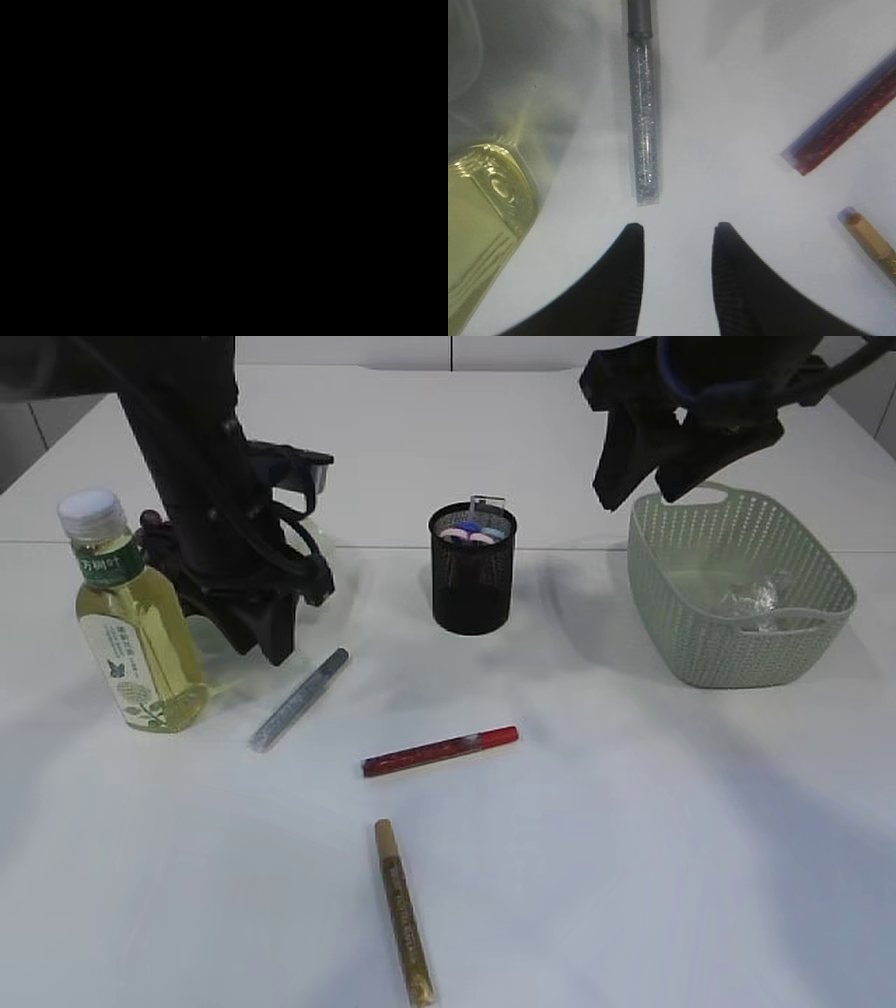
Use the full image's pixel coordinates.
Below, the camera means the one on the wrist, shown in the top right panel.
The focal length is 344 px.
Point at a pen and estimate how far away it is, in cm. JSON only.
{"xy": [642, 126], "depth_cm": 20.2}
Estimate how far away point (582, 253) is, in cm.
22.5
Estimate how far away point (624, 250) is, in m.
0.097
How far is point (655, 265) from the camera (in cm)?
23.0
